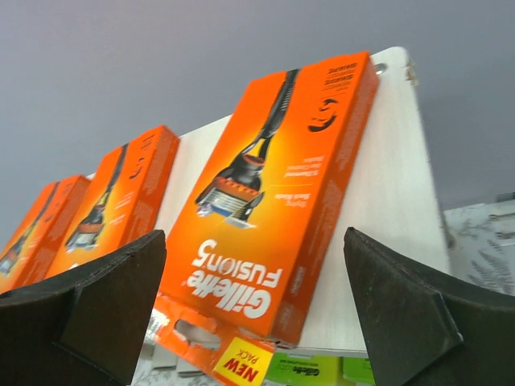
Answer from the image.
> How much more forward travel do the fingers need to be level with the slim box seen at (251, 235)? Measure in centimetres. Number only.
1.1
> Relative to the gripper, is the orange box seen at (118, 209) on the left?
yep
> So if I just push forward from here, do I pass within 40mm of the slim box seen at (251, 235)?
yep
